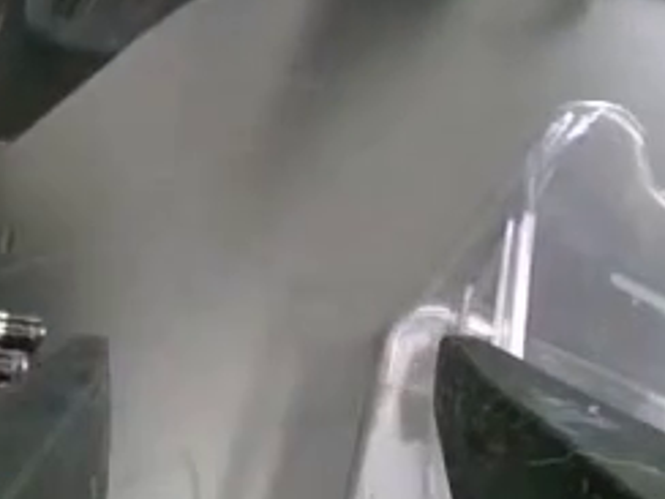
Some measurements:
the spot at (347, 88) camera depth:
391mm.
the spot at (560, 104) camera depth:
442mm.
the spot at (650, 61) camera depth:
489mm.
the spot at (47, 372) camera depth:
90mm.
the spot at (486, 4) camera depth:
461mm.
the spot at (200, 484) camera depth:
276mm.
